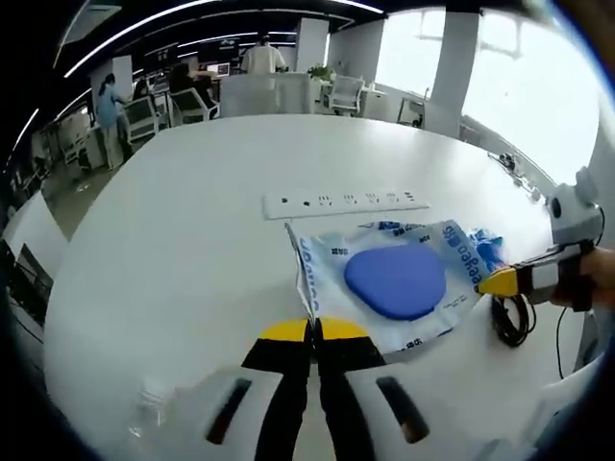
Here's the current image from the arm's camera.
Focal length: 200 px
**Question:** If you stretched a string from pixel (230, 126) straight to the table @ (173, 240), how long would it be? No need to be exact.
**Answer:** The segment joining pixel (230, 126) and the table @ (173, 240) has a length of 508 mm.

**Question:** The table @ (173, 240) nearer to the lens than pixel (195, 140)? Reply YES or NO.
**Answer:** YES

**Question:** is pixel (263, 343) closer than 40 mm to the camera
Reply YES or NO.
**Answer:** NO

